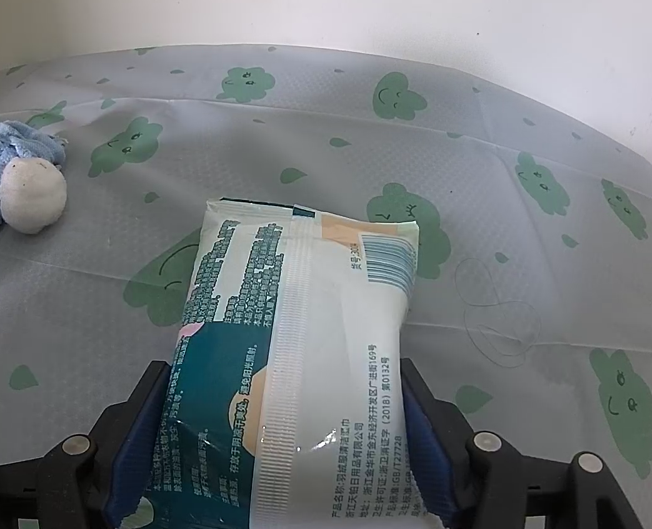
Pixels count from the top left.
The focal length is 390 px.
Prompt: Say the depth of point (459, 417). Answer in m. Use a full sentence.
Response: Point (459, 417) is at a depth of 0.087 metres.

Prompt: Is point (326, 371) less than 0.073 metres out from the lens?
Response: No

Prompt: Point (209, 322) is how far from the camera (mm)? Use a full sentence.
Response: From the lens, point (209, 322) is about 110 millimetres away.

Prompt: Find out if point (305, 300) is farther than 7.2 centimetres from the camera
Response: Yes

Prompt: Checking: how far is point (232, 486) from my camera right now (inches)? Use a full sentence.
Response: Measured from the camera, point (232, 486) is 3.1 inches away.

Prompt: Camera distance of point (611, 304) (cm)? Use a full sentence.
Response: Point (611, 304) lies at roughly 17.2 centimetres from the camera.

